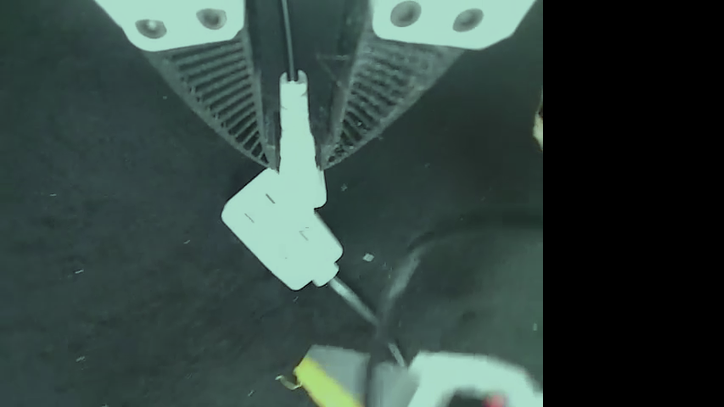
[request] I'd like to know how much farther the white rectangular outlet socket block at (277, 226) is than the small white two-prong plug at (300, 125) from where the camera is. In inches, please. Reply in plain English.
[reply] About 1.3 inches.
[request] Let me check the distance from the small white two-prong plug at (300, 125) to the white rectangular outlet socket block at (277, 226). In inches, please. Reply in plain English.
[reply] Roughly 1.9 inches in a straight line.
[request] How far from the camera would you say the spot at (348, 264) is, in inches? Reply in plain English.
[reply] Roughly 7.2 inches.
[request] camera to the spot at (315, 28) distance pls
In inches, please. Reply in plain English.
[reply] 6.6 inches.
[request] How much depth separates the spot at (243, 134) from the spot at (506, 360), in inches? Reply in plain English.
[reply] Something like 3.1 inches.
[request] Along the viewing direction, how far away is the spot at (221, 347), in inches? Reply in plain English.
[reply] I'd estimate 7.3 inches.
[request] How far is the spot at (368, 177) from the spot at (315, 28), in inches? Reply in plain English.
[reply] Just about 2.7 inches.
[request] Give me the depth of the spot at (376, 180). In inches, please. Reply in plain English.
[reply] About 7.0 inches.
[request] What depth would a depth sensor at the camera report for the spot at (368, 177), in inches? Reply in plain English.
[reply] I'd say 7.0 inches.
